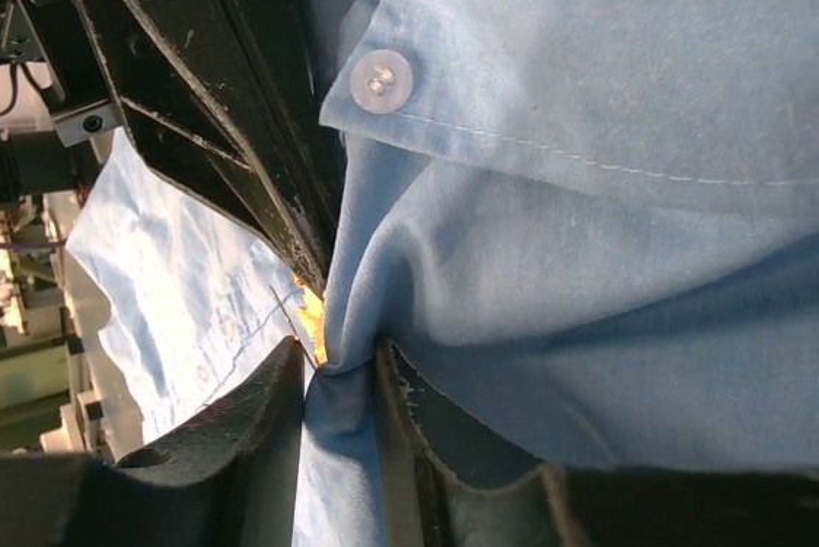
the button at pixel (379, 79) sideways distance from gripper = right 0.4 inches
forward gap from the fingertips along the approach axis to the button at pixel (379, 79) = 0.7 inches
